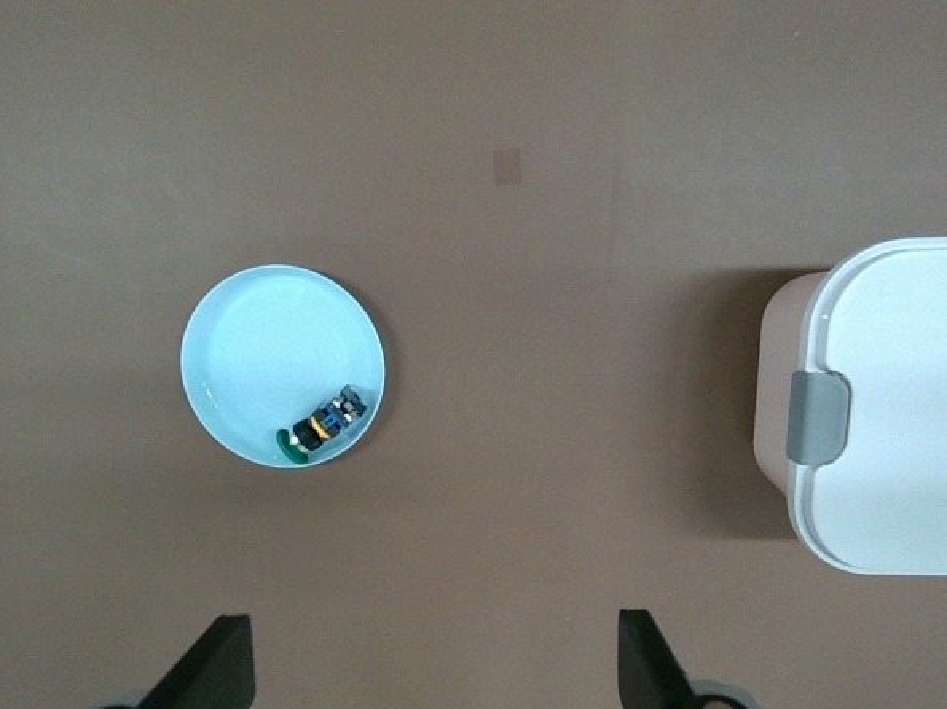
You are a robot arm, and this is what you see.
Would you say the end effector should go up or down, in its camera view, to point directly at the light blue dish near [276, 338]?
In the camera picture, the jaws need to travel toward the light blue dish by going up.
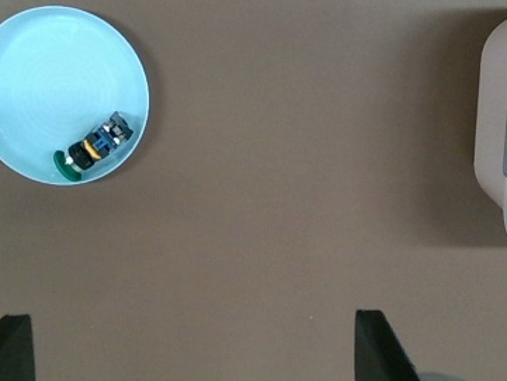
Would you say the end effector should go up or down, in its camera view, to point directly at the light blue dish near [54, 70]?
In the camera picture, the jaws need to travel toward the light blue dish by going up.
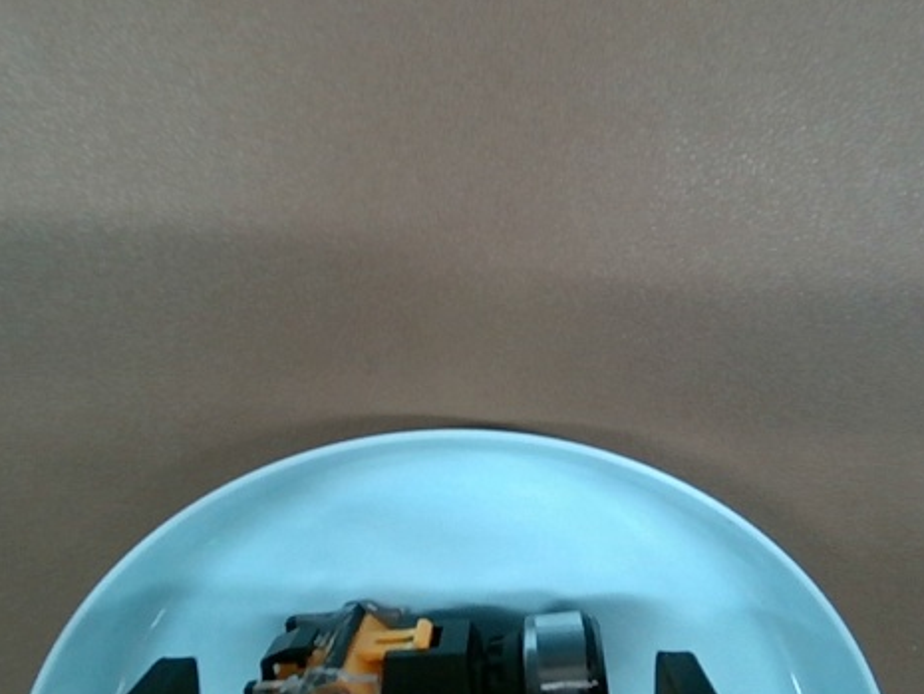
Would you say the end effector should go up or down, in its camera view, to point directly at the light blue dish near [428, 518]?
In the camera picture, the jaws need to travel toward the light blue dish by going up.
